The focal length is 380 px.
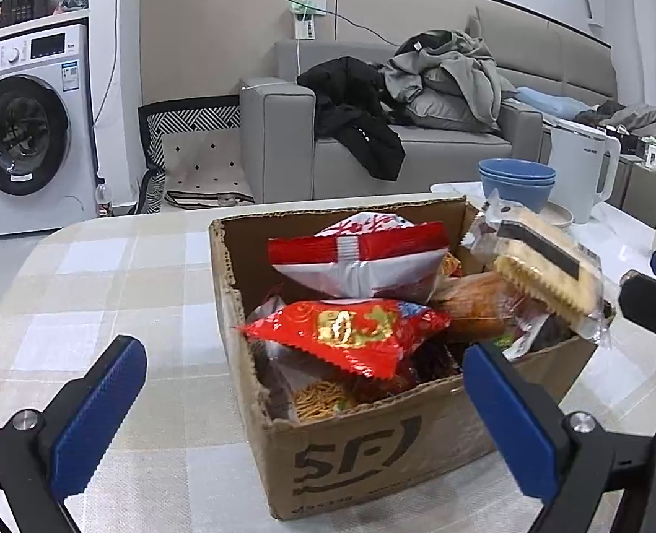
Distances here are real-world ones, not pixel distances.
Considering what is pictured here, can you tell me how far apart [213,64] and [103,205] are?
949 millimetres

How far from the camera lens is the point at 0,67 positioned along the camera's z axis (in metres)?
0.89

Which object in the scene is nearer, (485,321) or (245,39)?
(485,321)

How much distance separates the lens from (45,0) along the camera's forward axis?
1105 mm

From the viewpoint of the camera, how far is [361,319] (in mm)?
152

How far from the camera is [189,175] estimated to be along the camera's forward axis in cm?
190.5

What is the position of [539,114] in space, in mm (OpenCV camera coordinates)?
(1111, -749, 1638)

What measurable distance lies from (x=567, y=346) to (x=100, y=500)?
0.27m

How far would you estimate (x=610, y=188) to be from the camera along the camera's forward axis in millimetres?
789

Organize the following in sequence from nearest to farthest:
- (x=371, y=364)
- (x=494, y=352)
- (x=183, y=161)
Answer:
(x=494, y=352) < (x=371, y=364) < (x=183, y=161)

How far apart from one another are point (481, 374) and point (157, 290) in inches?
12.94

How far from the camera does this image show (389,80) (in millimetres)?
1662

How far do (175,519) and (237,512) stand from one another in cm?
3.5

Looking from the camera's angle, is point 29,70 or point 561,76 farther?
point 561,76

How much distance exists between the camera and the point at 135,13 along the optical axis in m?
1.32

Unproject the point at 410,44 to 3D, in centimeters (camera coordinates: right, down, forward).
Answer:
(43.6, -111.1, 166.6)

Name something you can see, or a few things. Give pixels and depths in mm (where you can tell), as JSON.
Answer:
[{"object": "open cardboard box", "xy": [377, 460], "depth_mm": 151}, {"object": "red foil pack", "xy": [352, 330], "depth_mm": 148}, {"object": "washing machine", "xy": [24, 138], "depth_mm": 1137}, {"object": "red-and-white bag", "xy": [358, 256], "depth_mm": 176}, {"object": "clear cracker pack", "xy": [544, 275]}]

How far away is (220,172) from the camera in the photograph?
1958 mm
